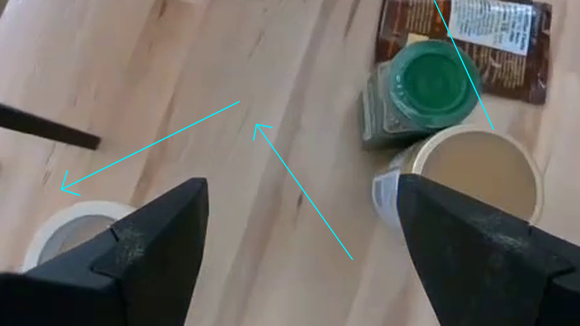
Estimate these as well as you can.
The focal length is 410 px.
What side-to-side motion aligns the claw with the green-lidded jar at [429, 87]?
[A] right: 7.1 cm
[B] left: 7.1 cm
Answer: A
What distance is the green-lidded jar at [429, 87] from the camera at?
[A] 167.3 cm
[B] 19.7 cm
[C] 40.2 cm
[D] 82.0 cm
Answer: B
